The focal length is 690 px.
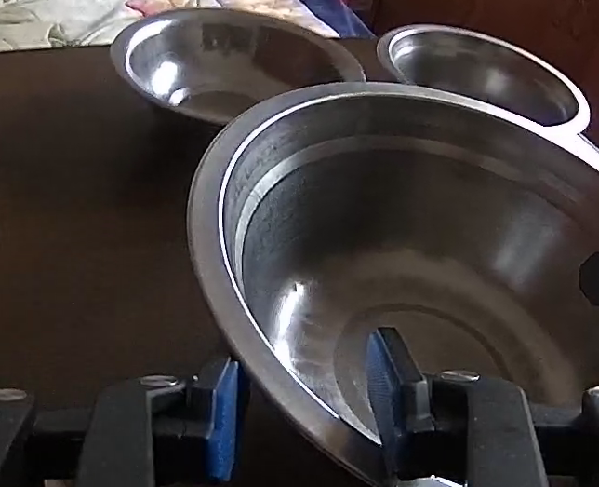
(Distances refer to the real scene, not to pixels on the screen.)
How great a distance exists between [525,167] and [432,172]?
0.111 feet

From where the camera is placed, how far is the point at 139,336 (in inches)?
9.83

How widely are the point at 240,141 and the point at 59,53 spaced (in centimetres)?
24.9

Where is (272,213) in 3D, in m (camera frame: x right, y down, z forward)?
(-0.008, -0.009, 0.217)

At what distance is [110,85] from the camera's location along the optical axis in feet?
1.241

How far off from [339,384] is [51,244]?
0.139 m

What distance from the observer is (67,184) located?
30.6 centimetres

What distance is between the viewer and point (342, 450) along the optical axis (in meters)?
0.128

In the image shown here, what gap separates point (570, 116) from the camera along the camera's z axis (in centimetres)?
38.5

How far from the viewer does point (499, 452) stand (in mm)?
81

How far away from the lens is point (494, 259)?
0.241 m

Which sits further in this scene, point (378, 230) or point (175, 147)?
point (175, 147)

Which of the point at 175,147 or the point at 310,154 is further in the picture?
the point at 175,147

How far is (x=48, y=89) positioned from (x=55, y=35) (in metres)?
0.677

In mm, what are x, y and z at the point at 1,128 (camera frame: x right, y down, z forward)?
(-152, -56, 327)

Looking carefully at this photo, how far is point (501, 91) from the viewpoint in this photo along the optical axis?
1.429ft

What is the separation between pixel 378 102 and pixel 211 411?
0.154 metres

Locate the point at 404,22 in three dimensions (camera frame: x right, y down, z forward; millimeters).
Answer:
(294, -618, 1876)

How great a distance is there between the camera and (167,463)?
0.324 ft

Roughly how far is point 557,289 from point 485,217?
0.120 ft
